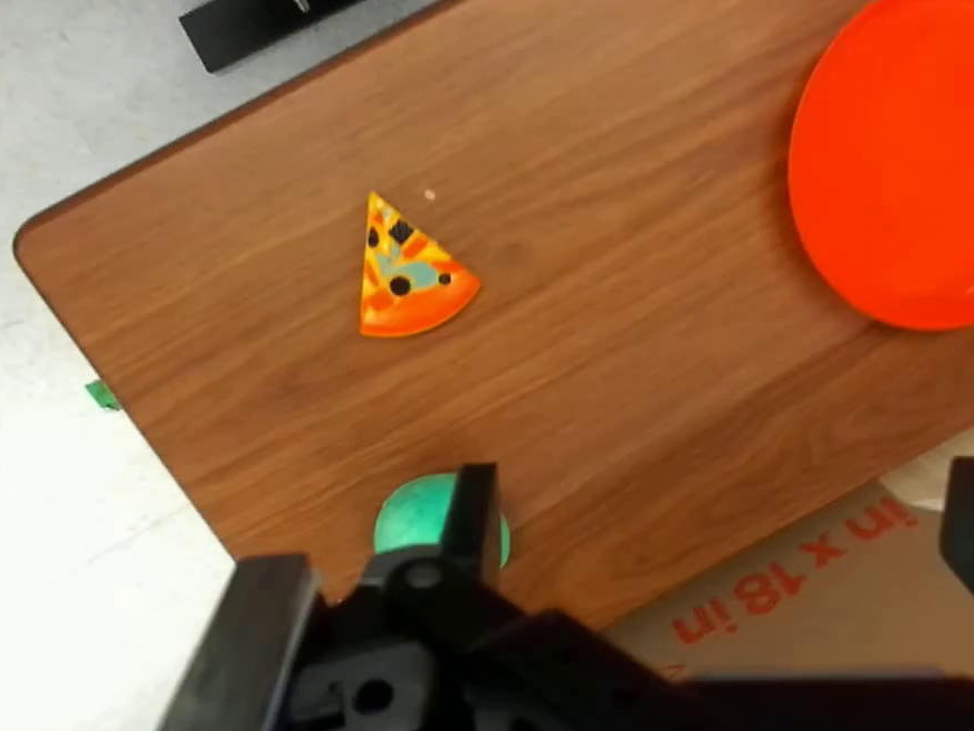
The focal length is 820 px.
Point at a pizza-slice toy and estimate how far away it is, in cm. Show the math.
Location: (417, 286)
Opposite edges: (364, 264), (468, 272)
Apparent span = √((468 − 364)² + (272 − 264)²) = 104 px
True span ≈ 5.0 cm
Depth = focal length × true span ÷ apparent span = 820 × 5.0 ÷ 104 = 39.4 cm
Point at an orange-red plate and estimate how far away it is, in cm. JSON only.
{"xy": [953, 130], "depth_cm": 45.0}
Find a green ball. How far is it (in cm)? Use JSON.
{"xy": [417, 504], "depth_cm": 40.2}
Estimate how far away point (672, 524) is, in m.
0.48
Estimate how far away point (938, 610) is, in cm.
40.9
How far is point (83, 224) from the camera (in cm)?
38.6
